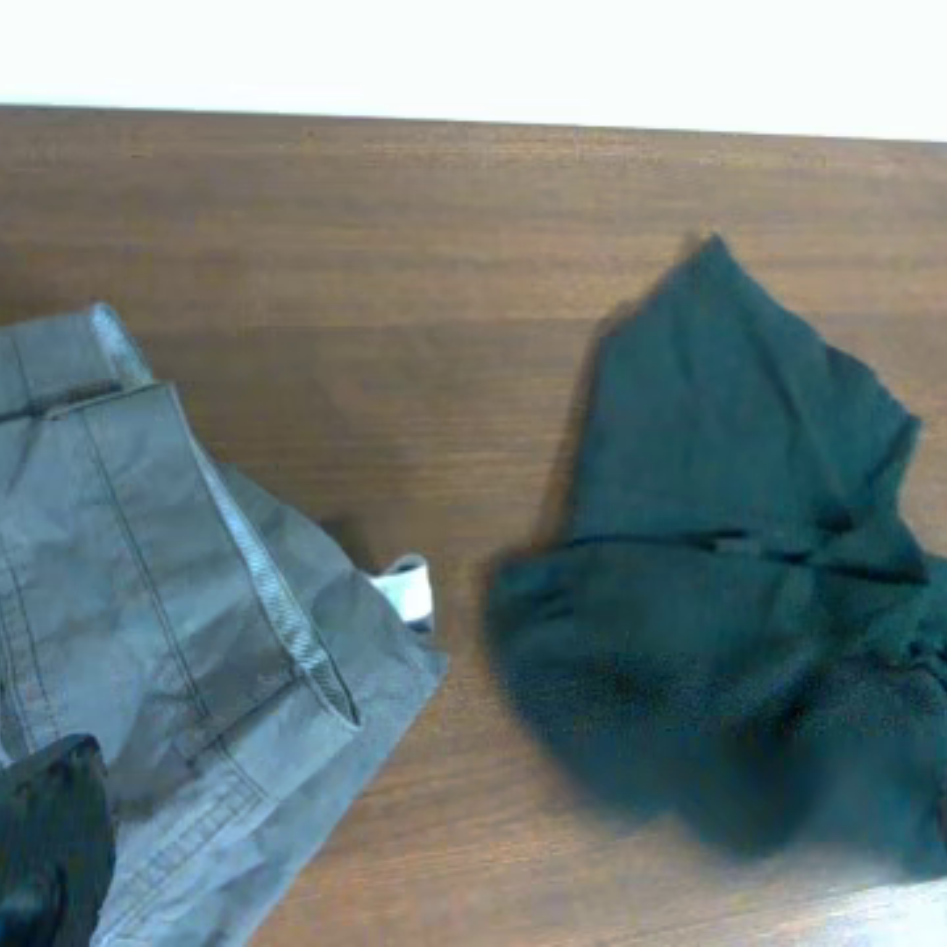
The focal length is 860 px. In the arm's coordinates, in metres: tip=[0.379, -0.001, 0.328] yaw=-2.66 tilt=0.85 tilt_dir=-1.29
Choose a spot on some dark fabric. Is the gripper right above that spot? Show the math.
Dark fabric: at (756, 658)
Spot straight below the gripper: (372, 800)
Error right in the picture ≈ 0.203 m
Error up in the picture ≈ 0.076 m
Picture right, in the arm's axes = (cos(yaw), sin(yaw)) = (cos(-2.66), sin(-2.66)) = (-0.886, -0.463)
Picture up, in the arm's axes = (-sin(yaw), cos(yaw)) = (0.463, -0.886)
Move = error right × picture right + error up × picture up = 0.203 × (-0.886, -0.463) + 0.076 × (0.463, -0.886) = (-0.145, -0.161) m
Target = tip + move = (0.379, -0.001) + (-0.145, -0.161) = (0.234, -0.162) m
Length of the move = √((-0.145)² + (-0.161)²) = 0.217 m
Lined up (within 0.02 m)? 0.217 ≥ 0.02, so no
